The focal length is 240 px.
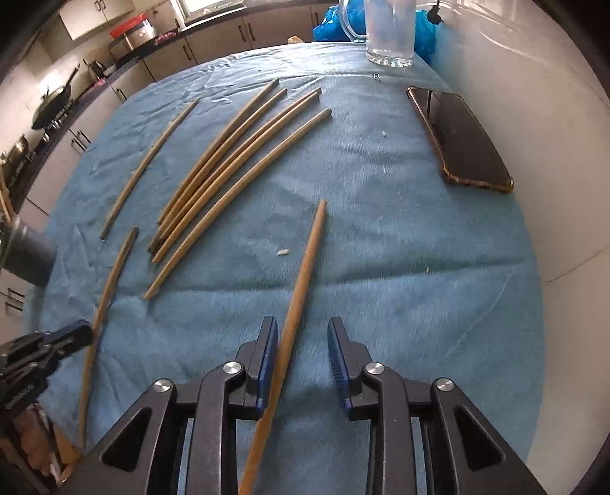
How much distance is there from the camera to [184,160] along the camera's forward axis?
0.205 meters

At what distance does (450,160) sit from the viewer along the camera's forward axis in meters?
0.155

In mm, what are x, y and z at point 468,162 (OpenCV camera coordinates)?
(146, -87, 151)

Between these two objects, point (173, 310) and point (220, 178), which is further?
point (220, 178)

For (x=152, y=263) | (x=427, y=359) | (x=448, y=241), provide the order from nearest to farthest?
1. (x=427, y=359)
2. (x=448, y=241)
3. (x=152, y=263)

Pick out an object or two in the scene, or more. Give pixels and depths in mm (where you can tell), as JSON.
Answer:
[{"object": "glass mug", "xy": [388, 34]}, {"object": "dark phone", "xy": [461, 137], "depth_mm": 161}, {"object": "chopstick", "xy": [305, 274], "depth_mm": 139}]

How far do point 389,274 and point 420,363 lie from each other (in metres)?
0.057

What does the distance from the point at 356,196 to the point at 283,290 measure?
0.274 ft

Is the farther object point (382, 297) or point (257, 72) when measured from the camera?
point (257, 72)

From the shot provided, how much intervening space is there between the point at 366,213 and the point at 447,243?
61 mm

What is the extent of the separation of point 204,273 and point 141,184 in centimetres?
15.2

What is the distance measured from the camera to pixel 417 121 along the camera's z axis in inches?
7.28

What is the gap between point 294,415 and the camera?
11.0 centimetres

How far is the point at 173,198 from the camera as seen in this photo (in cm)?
18.1

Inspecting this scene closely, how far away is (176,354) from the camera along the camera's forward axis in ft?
0.433

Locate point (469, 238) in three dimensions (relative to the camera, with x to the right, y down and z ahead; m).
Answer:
(0.120, -0.018, 0.134)

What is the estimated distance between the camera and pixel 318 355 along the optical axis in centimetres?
12.3

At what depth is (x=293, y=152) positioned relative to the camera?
0.184 metres
